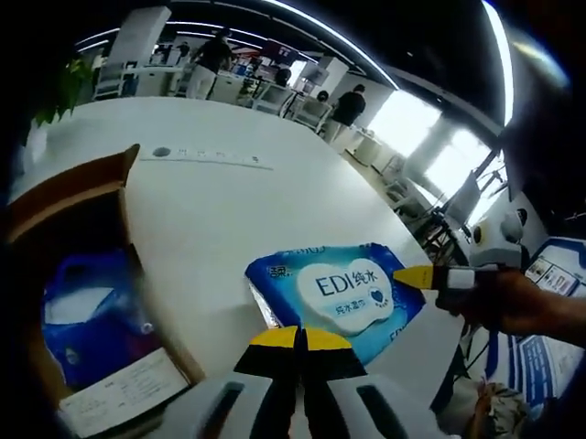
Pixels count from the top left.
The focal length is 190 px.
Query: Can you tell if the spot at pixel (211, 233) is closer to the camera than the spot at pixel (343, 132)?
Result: Yes.
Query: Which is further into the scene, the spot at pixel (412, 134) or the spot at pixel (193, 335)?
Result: spot at pixel (412, 134)
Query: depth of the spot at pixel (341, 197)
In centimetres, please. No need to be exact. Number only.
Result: 48
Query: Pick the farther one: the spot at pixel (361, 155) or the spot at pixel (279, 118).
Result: spot at pixel (361, 155)
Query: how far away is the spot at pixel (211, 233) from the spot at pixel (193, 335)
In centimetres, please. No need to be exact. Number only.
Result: 13
